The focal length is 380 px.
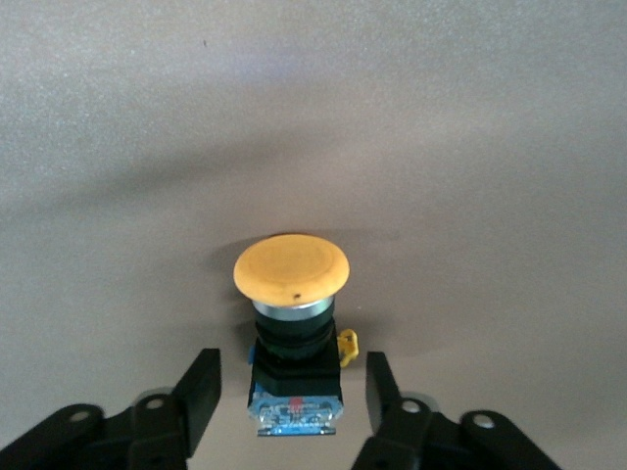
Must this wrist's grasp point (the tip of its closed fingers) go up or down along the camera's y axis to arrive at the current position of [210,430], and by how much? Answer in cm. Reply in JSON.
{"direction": "down", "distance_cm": 3.3}

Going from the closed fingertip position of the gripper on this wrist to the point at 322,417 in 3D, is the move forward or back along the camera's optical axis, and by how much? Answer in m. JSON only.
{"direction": "back", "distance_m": 0.020}

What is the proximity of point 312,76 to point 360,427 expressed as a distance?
0.543 ft

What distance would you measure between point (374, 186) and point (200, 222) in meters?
0.065

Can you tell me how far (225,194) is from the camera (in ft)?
0.448

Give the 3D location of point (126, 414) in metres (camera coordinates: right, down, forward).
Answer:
(-0.058, 0.054, 0.116)

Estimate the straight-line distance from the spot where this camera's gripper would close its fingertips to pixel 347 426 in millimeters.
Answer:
49

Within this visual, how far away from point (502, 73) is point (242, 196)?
0.316 ft

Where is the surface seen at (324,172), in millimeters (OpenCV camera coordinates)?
(3, -23, 134)

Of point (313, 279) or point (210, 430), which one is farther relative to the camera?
point (210, 430)

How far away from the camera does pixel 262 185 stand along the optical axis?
136mm

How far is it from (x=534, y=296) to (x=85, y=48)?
0.189 m

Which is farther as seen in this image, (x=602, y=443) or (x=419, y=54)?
(x=602, y=443)

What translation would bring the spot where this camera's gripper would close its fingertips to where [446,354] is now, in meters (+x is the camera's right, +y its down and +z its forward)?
(0.070, -0.009, 0.009)

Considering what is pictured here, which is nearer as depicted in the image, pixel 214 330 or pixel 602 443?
pixel 214 330

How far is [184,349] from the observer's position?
0.543 feet

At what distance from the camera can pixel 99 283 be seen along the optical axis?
0.492ft

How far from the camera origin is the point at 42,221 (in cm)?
13.8

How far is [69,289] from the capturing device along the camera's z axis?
150mm

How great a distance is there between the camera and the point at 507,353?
0.175m

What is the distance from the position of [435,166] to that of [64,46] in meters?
0.125

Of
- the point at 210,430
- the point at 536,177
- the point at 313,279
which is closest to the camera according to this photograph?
the point at 313,279

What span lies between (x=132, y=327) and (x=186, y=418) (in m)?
0.058

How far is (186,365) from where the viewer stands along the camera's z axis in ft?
0.556

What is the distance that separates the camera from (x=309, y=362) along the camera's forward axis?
13.6 centimetres

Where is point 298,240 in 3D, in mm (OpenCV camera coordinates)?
(-7, 0, 137)

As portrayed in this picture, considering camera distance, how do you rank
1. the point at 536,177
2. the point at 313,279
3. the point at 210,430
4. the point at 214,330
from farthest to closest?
1. the point at 210,430
2. the point at 214,330
3. the point at 536,177
4. the point at 313,279
